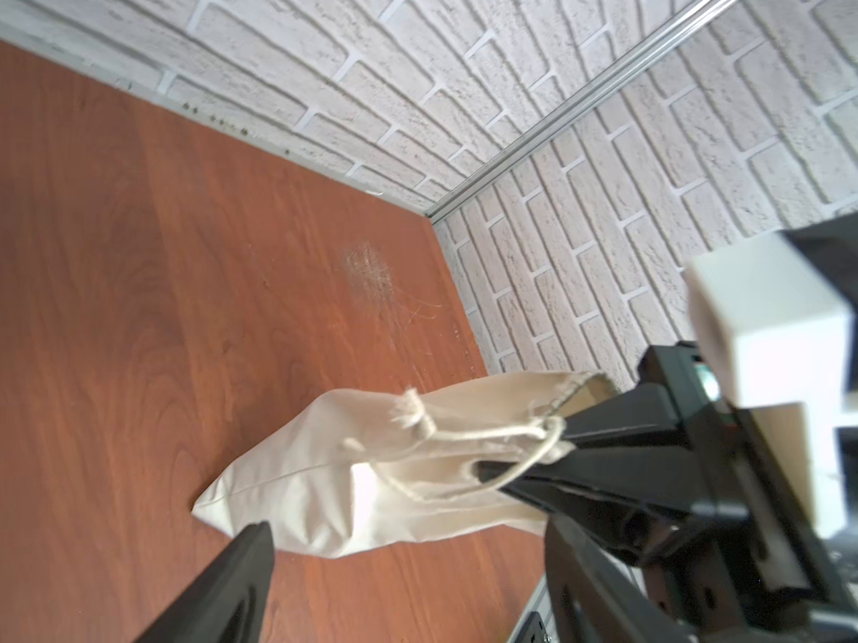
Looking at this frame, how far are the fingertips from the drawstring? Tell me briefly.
7.2 centimeters away.
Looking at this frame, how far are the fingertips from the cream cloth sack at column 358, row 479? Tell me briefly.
11.5 centimeters away.
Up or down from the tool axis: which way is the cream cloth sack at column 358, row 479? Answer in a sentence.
It's down in the gripper's frame.
